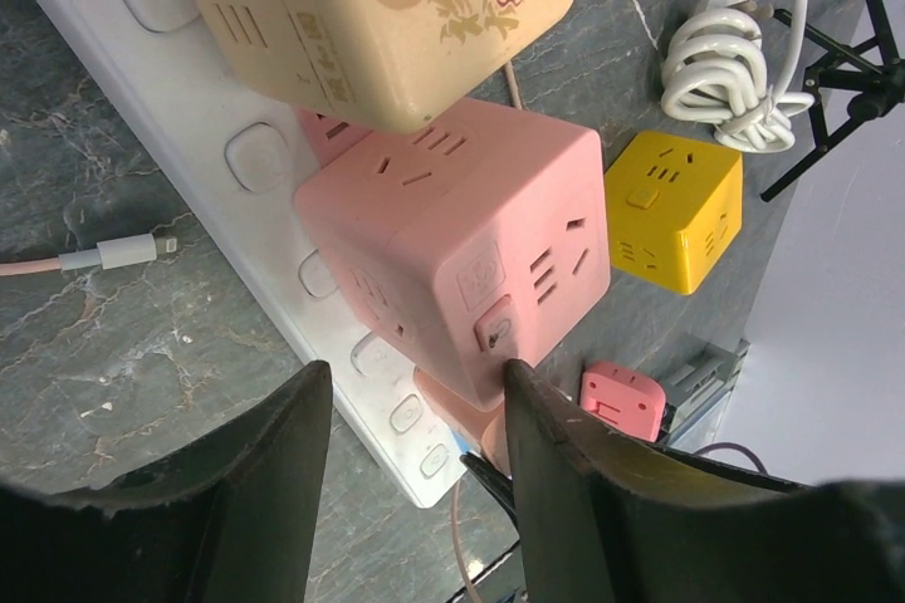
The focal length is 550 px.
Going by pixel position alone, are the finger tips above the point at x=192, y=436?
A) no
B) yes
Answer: B)
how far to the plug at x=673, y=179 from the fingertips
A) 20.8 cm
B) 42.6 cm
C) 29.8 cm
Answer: A)
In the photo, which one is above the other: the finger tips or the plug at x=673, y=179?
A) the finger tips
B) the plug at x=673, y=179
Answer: B)
